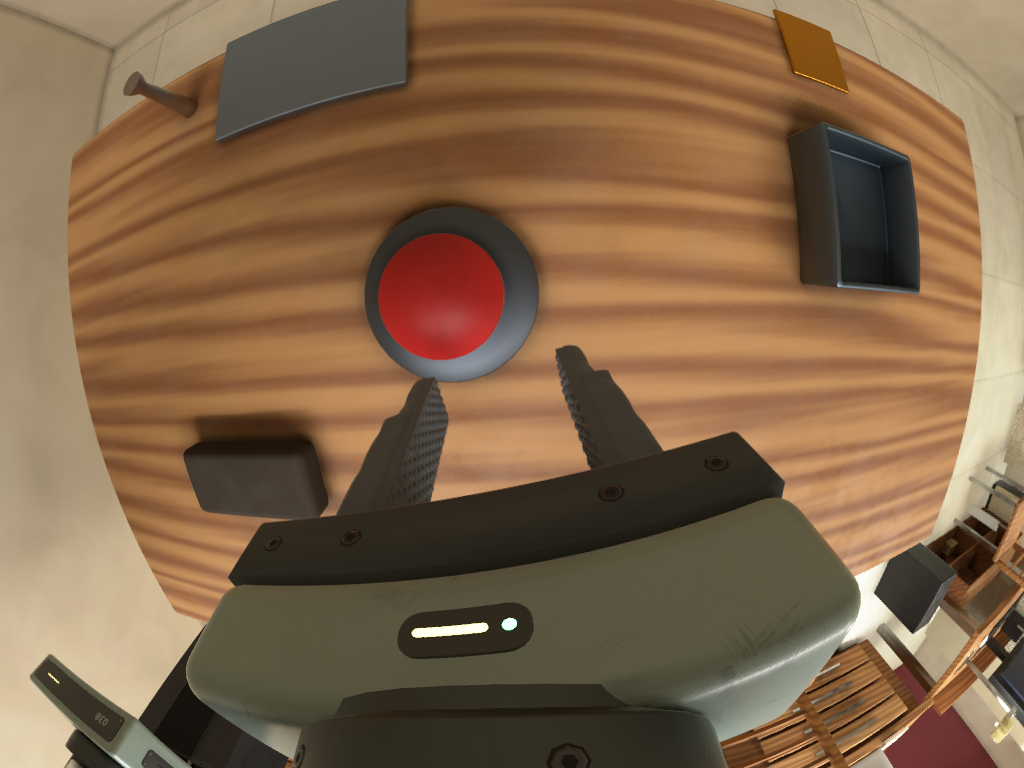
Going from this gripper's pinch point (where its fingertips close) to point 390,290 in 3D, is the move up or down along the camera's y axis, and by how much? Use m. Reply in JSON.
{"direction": "up", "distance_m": 0.049}

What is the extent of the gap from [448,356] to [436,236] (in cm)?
6.4

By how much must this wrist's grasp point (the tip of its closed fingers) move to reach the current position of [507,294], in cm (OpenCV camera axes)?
(0.3, -5.3, 4.4)

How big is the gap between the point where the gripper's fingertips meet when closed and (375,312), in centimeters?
10.3

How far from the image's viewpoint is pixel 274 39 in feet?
0.604

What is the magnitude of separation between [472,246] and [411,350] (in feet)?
0.209

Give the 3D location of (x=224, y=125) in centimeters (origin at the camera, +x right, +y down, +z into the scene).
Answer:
(-21.9, -19.7, 20.1)

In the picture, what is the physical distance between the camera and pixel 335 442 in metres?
0.272

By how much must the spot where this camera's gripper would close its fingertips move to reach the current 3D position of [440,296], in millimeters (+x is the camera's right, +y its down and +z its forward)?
(-29, -43, 0)

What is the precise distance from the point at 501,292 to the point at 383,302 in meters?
0.062

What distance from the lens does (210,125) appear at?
0.678ft

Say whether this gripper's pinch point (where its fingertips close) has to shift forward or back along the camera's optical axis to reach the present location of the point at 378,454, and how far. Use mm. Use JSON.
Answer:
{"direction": "back", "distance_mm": 64}

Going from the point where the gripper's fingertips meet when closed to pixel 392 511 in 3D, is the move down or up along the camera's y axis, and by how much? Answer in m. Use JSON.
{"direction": "down", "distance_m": 0.025}

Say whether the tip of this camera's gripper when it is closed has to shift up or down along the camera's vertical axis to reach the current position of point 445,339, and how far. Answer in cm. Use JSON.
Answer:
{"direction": "up", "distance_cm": 2.3}

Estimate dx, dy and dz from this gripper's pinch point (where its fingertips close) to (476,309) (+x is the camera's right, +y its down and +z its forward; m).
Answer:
(-0.012, -0.038, 0.008)

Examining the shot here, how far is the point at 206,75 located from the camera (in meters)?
0.192

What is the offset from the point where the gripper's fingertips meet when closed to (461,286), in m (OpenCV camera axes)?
(-0.019, -0.047, 0.000)

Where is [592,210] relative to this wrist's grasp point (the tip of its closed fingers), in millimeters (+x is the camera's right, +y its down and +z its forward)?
(57, -111, 48)

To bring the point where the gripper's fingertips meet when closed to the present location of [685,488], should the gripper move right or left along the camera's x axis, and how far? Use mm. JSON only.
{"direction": "right", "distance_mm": 35}

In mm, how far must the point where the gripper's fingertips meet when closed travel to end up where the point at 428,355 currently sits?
47
